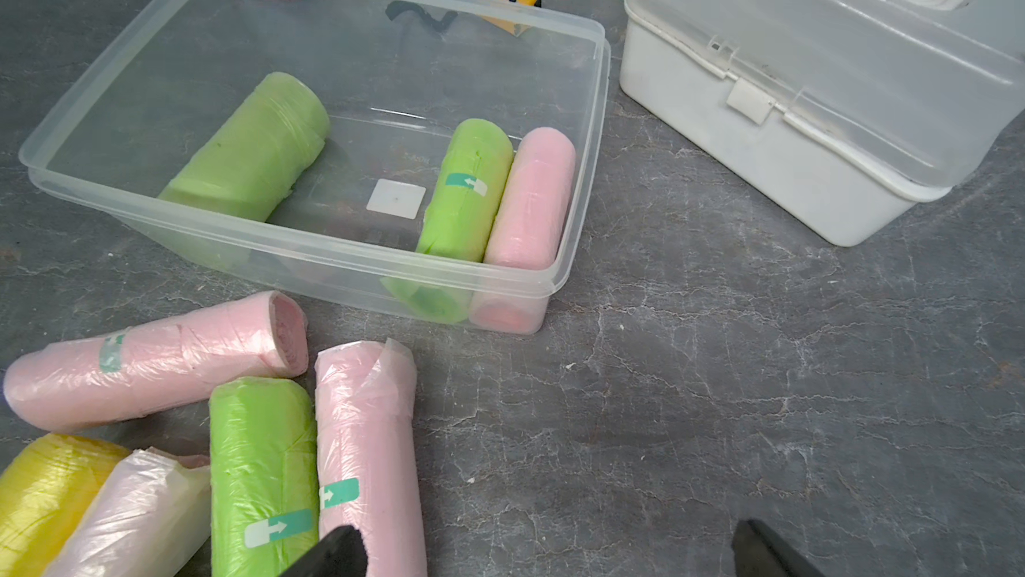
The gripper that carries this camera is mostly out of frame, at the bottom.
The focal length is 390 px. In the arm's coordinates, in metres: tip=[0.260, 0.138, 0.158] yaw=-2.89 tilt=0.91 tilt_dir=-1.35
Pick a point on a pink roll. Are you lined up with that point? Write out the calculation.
Pink roll: pixel (98, 381)
Going straight down, the gripper lands at: (536, 543)
Gap right in the picture ≈ -0.244 m
Gap up in the picture ≈ 0.073 m
Picture right, in the arm's axes = (cos(yaw), sin(yaw)) = (cos(-2.89), sin(-2.89)) = (-0.969, -0.249)
Picture up, in the arm's axes = (-sin(yaw), cos(yaw)) = (0.249, -0.969)
Move = gap right * picture right + gap up * picture up = -0.244 * (-0.969, -0.249) + 0.073 * (0.249, -0.969) = (0.255, -0.010) m
New position = tip + move = (0.260, 0.138) + (0.255, -0.010) = (0.515, 0.128) m
Distance to move = sqrt(0.255^2 + (-0.010)^2) = 0.255 m
Lined up (within 0.02 m)? 0.255 >= 0.02, so no
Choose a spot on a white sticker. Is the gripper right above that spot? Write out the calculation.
White sticker: pixel (398, 198)
Going straight down, the gripper lands at: (536, 543)
Gap right in the picture ≈ -0.119 m
Gap up in the picture ≈ 0.235 m
Picture right, in the arm's axes = (cos(yaw), sin(yaw)) = (cos(-2.89), sin(-2.89)) = (-0.969, -0.249)
Picture up, in the arm's axes = (-sin(yaw), cos(yaw)) = (0.249, -0.969)
Move = gap right * picture right + gap up * picture up = -0.119 * (-0.969, -0.249) + 0.235 * (0.249, -0.969) = (0.174, -0.198) m
New position = tip + move = (0.260, 0.138) + (0.174, -0.198) = (0.434, -0.060) m
Distance to move = sqrt(0.174^2 + (-0.198)^2) = 0.264 m
Lined up (within 0.02 m)? 0.264 >= 0.02, so no
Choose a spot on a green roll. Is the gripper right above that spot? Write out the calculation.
Green roll: pixel (263, 416)
Going straight down, the gripper lands at: (536, 543)
Gap right in the picture ≈ -0.149 m
Gap up in the picture ≈ 0.056 m
Picture right, in the arm's axes = (cos(yaw), sin(yaw)) = (cos(-2.89), sin(-2.89)) = (-0.969, -0.249)
Picture up, in the arm's axes = (-sin(yaw), cos(yaw)) = (0.249, -0.969)
Move = gap right * picture right + gap up * picture up = -0.149 * (-0.969, -0.249) + 0.056 * (0.249, -0.969) = (0.158, -0.017) m
New position = tip + move = (0.260, 0.138) + (0.158, -0.017) = (0.418, 0.121) m
Distance to move = sqrt(0.158^2 + (-0.017)^2) = 0.159 m
Lined up (within 0.02 m)? 0.159 >= 0.02, so no
